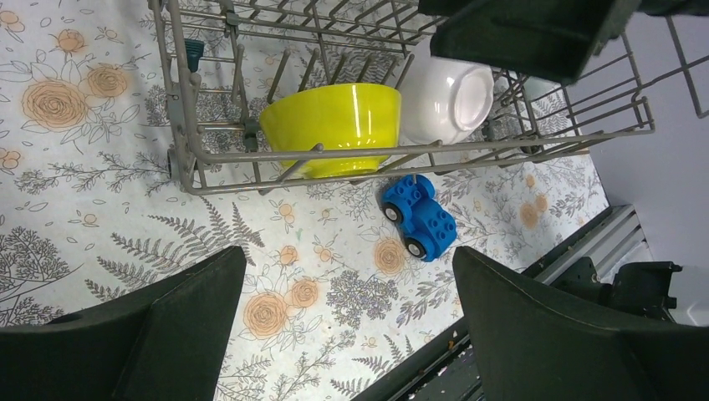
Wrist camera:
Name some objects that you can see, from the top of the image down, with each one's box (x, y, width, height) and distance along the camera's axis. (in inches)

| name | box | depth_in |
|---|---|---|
| white bowl | [400, 38, 94, 107] | 12.7 |
| yellow bowl | [260, 84, 140, 94] | 9.3 |
| blue toy car | [381, 175, 76, 86] | 15.2 |

